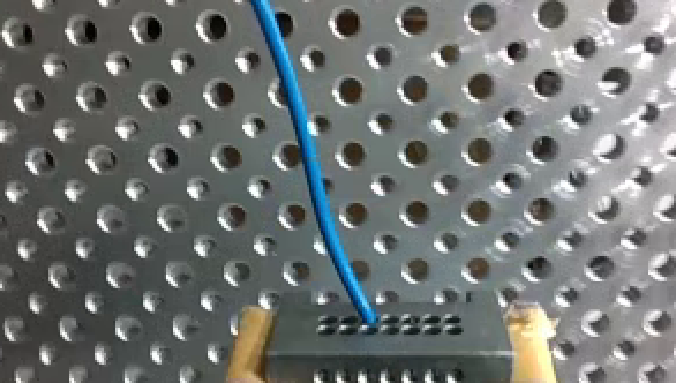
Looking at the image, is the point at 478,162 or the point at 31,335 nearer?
the point at 478,162

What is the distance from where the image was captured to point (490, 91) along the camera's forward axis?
0.673ft

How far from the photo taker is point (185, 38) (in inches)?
8.30

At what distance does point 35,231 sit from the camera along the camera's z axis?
0.23 meters

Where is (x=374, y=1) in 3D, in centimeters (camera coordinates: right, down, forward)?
(1.1, -5.4, 20.1)

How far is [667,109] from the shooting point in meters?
0.20

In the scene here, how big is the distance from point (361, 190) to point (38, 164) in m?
0.10

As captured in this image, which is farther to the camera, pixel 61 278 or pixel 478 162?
pixel 61 278

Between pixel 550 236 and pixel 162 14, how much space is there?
133 mm

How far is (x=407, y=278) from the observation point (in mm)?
220

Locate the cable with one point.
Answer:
(312, 167)

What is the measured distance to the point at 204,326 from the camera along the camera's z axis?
23.0 cm

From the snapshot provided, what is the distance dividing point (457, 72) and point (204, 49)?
7.5cm

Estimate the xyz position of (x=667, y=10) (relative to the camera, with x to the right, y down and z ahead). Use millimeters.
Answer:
(91, -50, 191)

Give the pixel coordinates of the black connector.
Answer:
[388,351]

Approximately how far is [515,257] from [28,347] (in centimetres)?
16.9

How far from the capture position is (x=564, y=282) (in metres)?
0.21

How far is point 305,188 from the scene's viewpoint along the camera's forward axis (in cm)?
21.9

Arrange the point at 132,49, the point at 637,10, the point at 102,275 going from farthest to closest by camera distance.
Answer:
the point at 102,275 → the point at 132,49 → the point at 637,10
